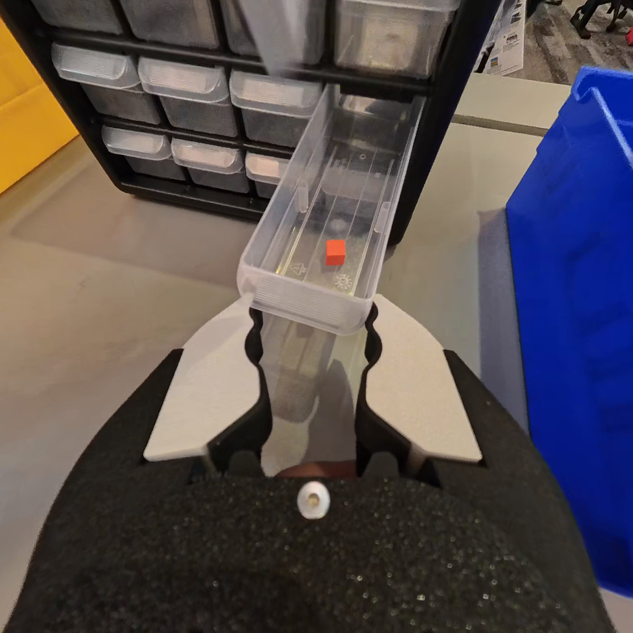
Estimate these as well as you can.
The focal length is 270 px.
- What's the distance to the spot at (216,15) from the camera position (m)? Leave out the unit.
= 0.139
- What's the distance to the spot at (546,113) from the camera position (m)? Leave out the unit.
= 0.366
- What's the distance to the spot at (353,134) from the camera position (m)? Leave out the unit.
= 0.168
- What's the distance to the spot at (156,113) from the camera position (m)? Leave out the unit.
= 0.190
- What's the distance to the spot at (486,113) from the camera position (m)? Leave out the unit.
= 0.361
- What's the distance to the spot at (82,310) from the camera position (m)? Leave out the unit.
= 0.195
